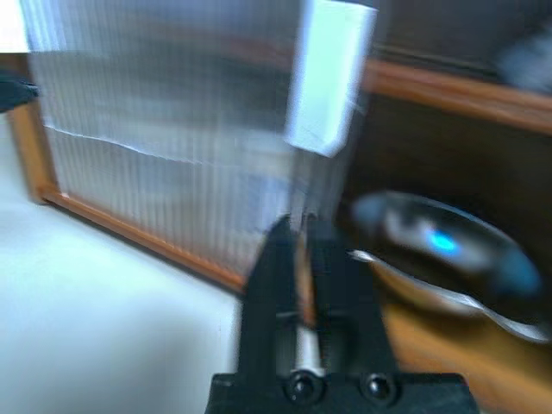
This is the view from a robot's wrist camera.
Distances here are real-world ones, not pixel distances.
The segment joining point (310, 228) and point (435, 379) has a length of 5.4 centimetres.
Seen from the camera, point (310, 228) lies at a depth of 10.5 centimetres.
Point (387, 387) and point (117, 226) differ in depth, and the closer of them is point (387, 387).
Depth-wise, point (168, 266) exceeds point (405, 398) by 23.6 centimetres.
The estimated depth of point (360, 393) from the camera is 6.0 centimetres.
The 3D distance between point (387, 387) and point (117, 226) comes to 30.2 centimetres.
